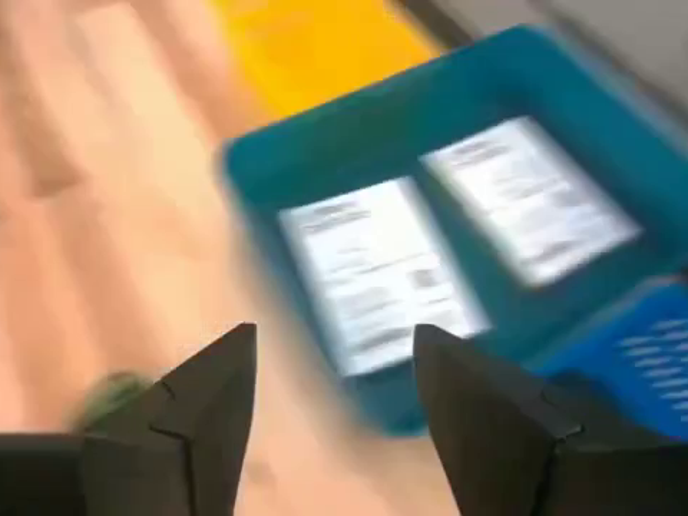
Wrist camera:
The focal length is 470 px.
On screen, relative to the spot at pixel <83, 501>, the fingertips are higher.
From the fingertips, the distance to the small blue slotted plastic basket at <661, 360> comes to 9.9 inches.
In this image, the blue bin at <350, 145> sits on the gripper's right.
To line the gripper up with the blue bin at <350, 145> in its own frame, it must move 0.7 inches up.
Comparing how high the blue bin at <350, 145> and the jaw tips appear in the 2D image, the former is higher.
